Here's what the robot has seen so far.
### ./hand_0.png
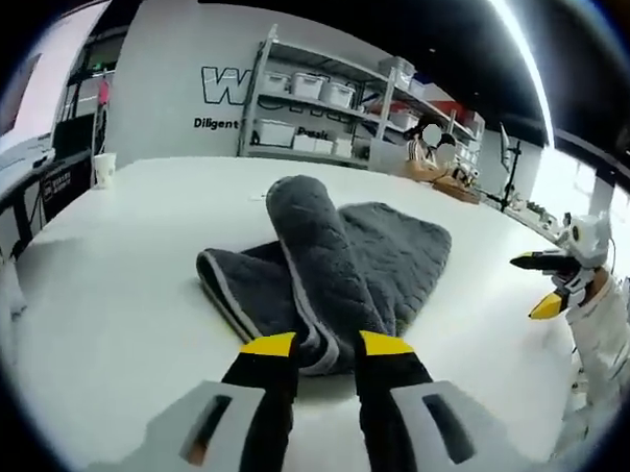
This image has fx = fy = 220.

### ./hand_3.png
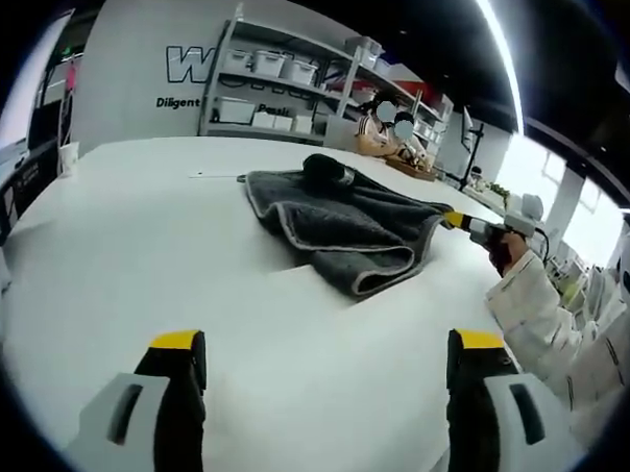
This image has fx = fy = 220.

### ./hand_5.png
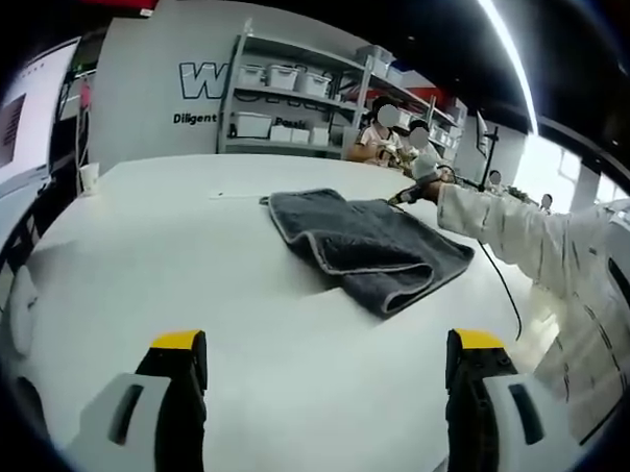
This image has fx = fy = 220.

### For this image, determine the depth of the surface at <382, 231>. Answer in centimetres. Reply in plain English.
Around 45cm.

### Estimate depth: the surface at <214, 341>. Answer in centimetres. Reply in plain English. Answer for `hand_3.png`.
Looks like 15cm.

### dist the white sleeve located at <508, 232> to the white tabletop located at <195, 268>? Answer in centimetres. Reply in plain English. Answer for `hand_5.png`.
57cm

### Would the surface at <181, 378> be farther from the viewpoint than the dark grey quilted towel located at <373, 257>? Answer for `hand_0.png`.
No.

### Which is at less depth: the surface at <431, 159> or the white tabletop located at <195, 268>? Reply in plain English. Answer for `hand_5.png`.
The closer one is the white tabletop located at <195, 268>.

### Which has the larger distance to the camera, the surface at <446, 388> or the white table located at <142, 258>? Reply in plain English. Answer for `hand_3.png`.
The white table located at <142, 258> is more distant.

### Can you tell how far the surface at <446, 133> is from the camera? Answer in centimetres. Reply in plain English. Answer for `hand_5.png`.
Approximately 356cm.

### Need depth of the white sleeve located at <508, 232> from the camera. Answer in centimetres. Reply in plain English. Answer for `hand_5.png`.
Approximately 33cm.

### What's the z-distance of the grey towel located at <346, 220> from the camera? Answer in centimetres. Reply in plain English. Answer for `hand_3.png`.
That's 28cm.

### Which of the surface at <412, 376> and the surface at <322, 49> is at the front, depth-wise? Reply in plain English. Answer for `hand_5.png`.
The surface at <412, 376> is closer.

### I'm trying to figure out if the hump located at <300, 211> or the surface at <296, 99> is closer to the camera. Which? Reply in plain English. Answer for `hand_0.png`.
It's the hump located at <300, 211>.

